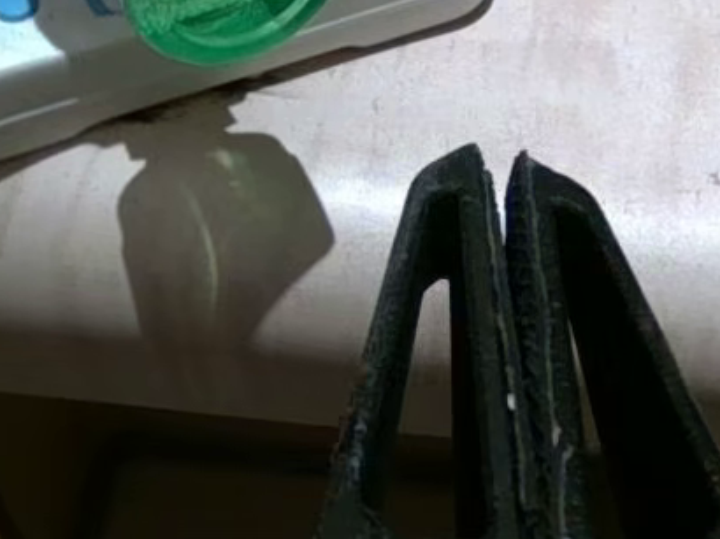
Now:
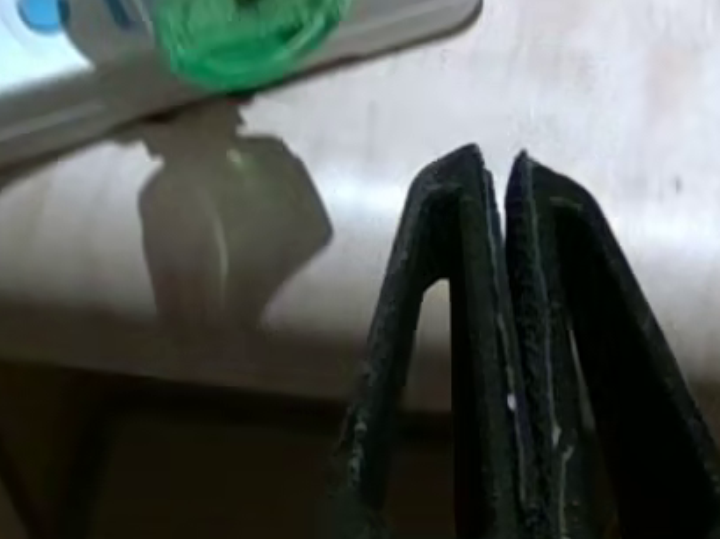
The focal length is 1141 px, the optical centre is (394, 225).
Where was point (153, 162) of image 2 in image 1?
[134, 165]
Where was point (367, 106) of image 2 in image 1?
[370, 101]
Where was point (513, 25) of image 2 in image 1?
[528, 15]
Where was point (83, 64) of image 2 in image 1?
[54, 54]
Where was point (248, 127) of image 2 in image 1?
[238, 124]
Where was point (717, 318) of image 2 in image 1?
out of view
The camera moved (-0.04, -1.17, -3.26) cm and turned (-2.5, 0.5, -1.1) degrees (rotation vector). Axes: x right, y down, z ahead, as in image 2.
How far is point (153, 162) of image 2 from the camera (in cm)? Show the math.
Same point in image 1: (134, 165)
Lens distortion: small
Without the rotation = (134, 165) rotated by (2.5, -0.5, 1.1) degrees = (124, 110)
Shift in y = 110 - 162 = -52 px
Pixels from centre = 110 - 225 = -115 px
Depth = (focal length * move down - pixels from centre * move ahead) / shift = (1141 * (-1.17) - (-115) * (-3.26)) / (-52) = (-1334.97 - 374.9) / (-52) = -1709.87 / (-52) = 32.9 cm
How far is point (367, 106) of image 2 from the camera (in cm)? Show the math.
Same point in image 1: (370, 101)
Lens distortion: small
Without the rotation = (370, 101) rotated by (2.5, -0.5, 1.1) degrees = (363, 50)
Shift in y = 50 - 106 = -56 px
Pixels from centre = 50 - 225 = -175 px
Depth = (focal length * move down - pixels from centre * move ahead) / shift = (1141 * (-1.17) - (-175) * (-3.26)) / (-56) = (-1334.97 - 570.5) / (-56) = -1905.47 / (-56) = 34.0 cm
